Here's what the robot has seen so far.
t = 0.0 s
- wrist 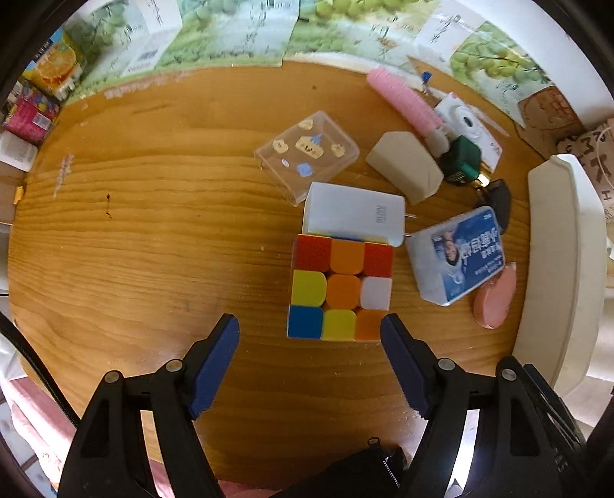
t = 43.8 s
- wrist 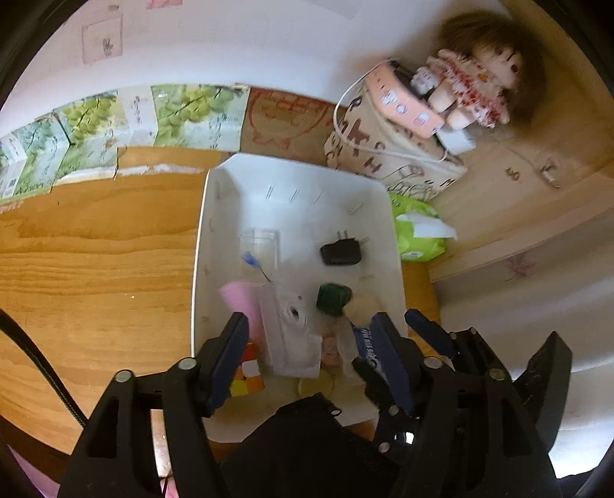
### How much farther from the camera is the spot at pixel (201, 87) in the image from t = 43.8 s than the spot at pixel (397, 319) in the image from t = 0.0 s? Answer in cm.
14.8 centimeters.

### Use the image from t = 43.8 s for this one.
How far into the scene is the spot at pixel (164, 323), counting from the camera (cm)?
24.9 centimeters.

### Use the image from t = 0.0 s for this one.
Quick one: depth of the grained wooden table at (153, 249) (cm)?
16.2 centimeters.

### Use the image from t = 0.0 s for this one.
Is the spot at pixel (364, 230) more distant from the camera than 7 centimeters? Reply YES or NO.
YES.

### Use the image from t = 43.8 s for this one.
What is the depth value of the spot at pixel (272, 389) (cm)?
26.7 centimeters.

